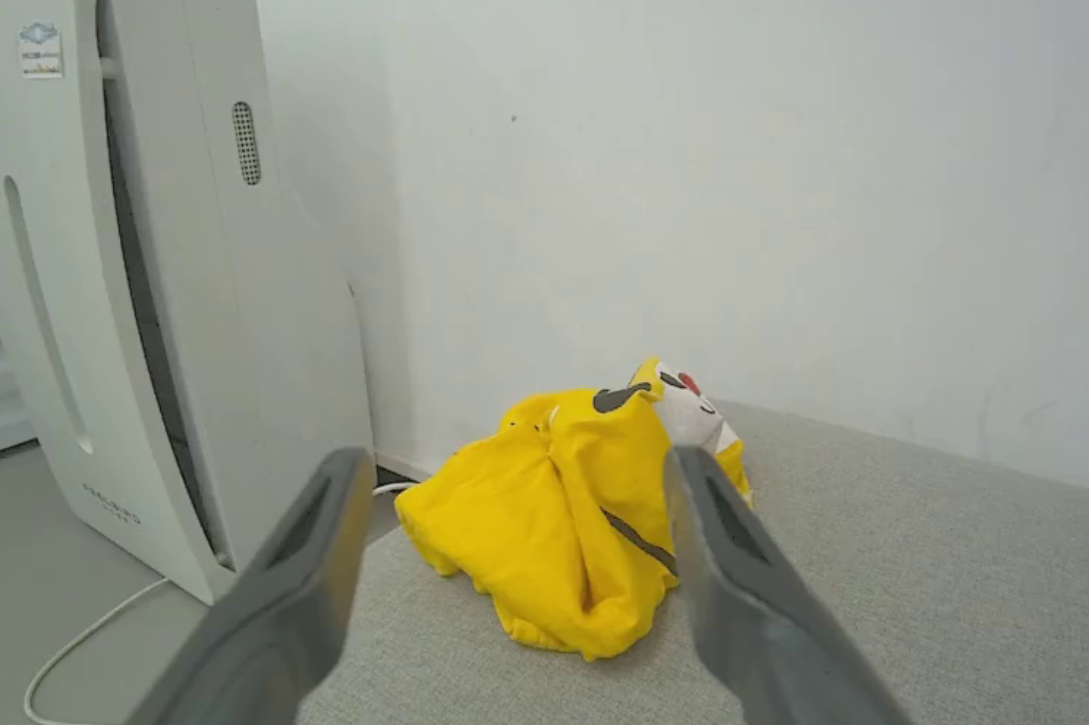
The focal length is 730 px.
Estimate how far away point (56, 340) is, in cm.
83.9
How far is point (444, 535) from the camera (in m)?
0.359
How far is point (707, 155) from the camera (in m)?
0.708
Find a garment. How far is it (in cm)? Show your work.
Pixel: (538, 511)
Edge pixels: (485, 592), (717, 415)
Size in the image = √((717 − 485)² + (592 − 415)²) = 292 px
Real size ≈ 15.3 cm
Distance = focal length × real size ÷ size in the image = 730 × 15.3 ÷ 292 = 38.2 cm
